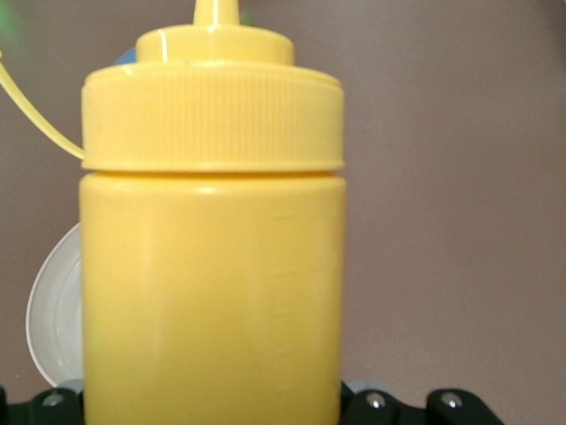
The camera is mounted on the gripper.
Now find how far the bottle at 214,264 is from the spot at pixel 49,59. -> 69.4 centimetres
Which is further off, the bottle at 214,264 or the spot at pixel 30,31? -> the spot at pixel 30,31
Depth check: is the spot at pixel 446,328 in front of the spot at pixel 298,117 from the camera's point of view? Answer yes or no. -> no
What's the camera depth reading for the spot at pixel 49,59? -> 63.1 centimetres
